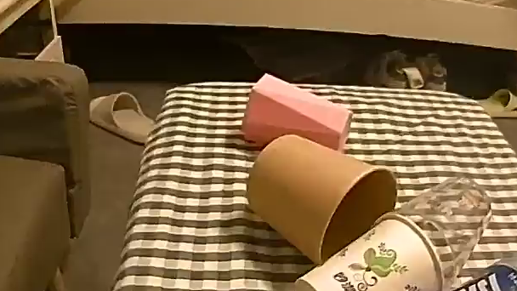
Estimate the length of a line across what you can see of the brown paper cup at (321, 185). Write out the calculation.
Physical size ≈ 7.8 cm
Edge pixels: (280, 235), (348, 155)
Apparent size = sqrt((348 - 280)^2 + (235 - 155)^2) = 105 px
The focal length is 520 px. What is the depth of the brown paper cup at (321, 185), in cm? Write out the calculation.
Distance from the camera = focal length * physical size / apparent size = 520 * 7.8 / 105 = 38.6 cm
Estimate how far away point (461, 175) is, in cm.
49.2
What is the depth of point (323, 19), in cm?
147.8
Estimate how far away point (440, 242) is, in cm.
32.8
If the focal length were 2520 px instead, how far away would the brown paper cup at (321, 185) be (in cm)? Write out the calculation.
Distance from the camera = focal length * physical size / apparent size = 2520 * 7.8 / 105 = 187.2 cm
